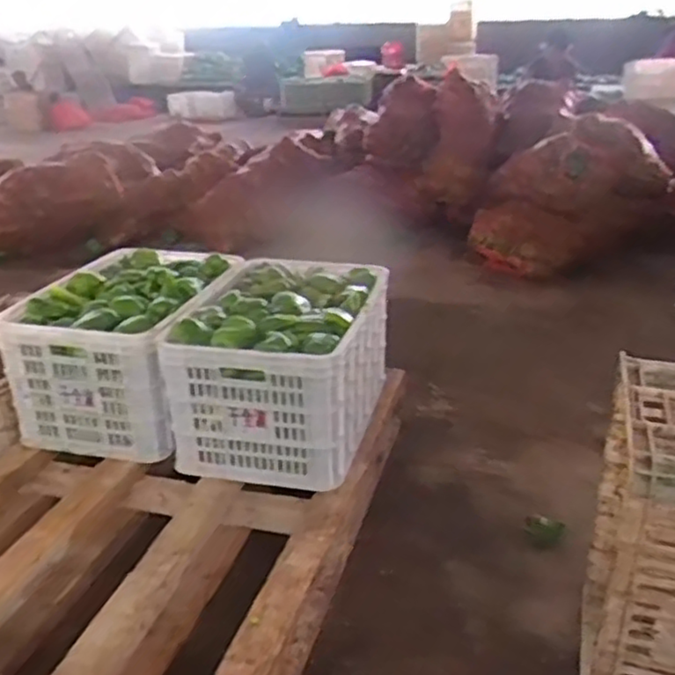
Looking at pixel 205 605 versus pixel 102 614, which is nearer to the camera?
pixel 102 614

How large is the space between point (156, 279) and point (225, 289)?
0.157 meters

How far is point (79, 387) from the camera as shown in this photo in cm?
138.3

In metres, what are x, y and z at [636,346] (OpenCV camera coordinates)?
(1.082, 0.032, 2.533)

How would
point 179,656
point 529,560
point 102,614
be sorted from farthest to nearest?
point 529,560 > point 179,656 > point 102,614

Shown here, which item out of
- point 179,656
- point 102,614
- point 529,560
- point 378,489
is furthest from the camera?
point 378,489

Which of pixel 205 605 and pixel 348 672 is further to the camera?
pixel 205 605

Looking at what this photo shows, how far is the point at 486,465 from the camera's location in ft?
5.435

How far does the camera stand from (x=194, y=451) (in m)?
1.354

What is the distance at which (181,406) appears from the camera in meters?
1.328

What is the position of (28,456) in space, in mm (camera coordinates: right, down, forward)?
(-640, 246, 1452)

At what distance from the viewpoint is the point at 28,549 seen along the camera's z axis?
1.196m

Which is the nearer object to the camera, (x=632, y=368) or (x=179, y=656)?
(x=632, y=368)

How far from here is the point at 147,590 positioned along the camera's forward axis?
1.095m

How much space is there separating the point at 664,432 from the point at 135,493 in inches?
39.88

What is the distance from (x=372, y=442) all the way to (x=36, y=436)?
0.721 m

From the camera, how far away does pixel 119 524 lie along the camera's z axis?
54.13 inches

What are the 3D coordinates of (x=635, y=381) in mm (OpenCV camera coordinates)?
(442, 65, 1037)

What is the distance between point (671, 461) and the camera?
2.627 ft

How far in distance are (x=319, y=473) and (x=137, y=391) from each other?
0.383 meters

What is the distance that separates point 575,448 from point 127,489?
3.668ft

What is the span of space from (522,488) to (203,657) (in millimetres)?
774

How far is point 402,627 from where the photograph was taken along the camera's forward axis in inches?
47.80
